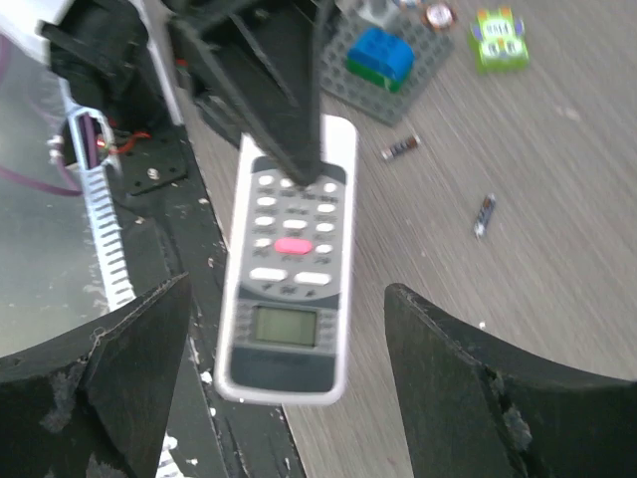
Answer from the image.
What is the distance between the camera and the point at [438, 41]?
a) 10.4 cm
b) 48.0 cm
c) 22.3 cm
=> b
Quick one: depth of the point at [326, 208]?
a) 19.3 cm
b) 13.3 cm
=> a
How much further from the lens than the point at [503, 324] is the point at [549, 130]?
a) 5.9 cm
b) 1.6 cm
c) 2.4 cm
d) 3.8 cm
=> a
Calculate the distance from the point at [503, 324] to the point at [326, 208].
a) 43.6 cm
b) 72.5 cm
c) 26.2 cm
=> c
How far away from the viewer does the point at [25, 172] sit?
a) 140.7 cm
b) 27.3 cm
c) 81.5 cm
d) 47.2 cm
=> d
